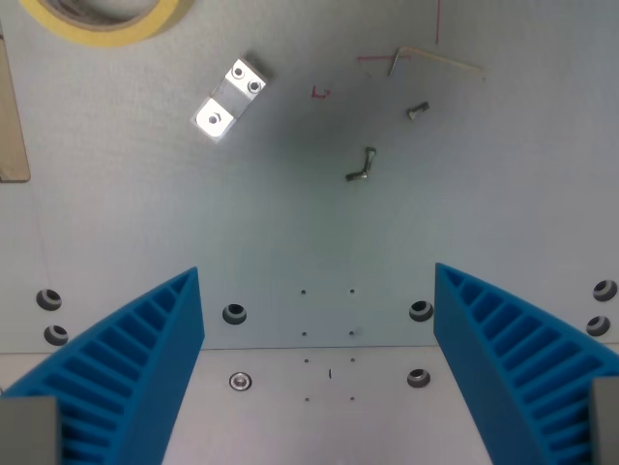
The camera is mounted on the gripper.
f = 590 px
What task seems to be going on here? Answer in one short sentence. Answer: A gripper with its jaws open seems to be getting ready to pick up small parts from a metal table.
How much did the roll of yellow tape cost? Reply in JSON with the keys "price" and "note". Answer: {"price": null, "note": "The photo can't show what the tape cost."}
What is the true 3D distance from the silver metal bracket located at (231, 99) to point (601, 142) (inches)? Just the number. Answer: 9.7
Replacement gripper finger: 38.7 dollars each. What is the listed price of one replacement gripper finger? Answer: 38.7 dollars
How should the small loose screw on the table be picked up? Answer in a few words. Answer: Gently, with the fingertips closed slowly.
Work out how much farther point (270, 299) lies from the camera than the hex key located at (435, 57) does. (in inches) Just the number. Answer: 2.8
